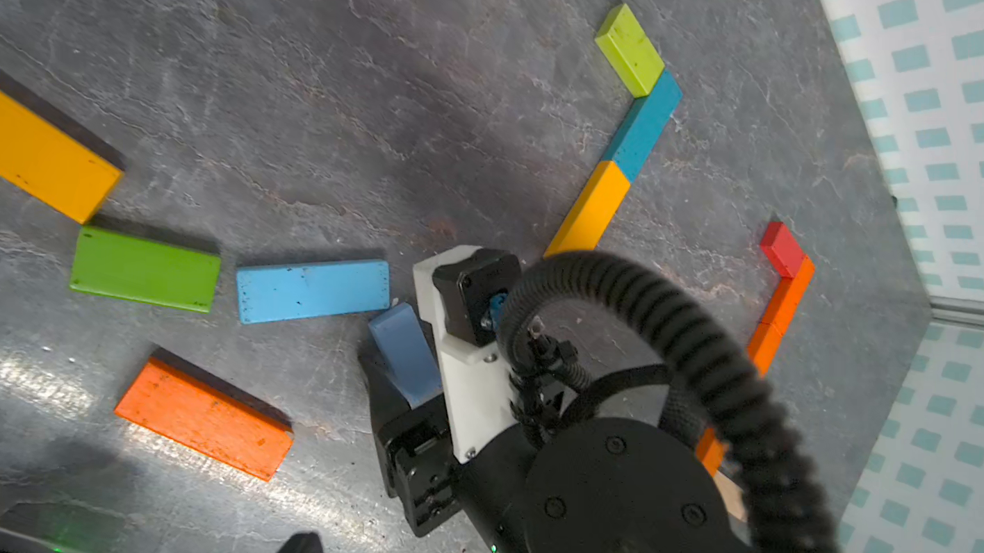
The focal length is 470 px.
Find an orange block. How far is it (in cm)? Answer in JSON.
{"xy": [167, 402], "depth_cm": 24.8}
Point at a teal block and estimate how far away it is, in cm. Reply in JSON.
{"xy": [630, 147], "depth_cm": 37.5}
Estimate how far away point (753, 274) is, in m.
0.51
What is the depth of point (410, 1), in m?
0.29
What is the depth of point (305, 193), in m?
0.28
